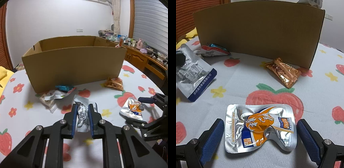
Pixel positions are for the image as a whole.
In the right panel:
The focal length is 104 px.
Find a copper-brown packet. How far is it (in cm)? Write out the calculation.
Location: (283, 71)
Opposite edges: (273, 59), (295, 81)
Apparent size = √((295 - 273)² + (81 - 59)²) = 31 px
Actual size ≈ 5.2 cm
Depth = focal length · actual size / apparent size = 104 · 5.2 / 31 = 17.4 cm
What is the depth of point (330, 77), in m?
0.178
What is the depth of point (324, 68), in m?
0.197
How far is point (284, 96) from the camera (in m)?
0.146
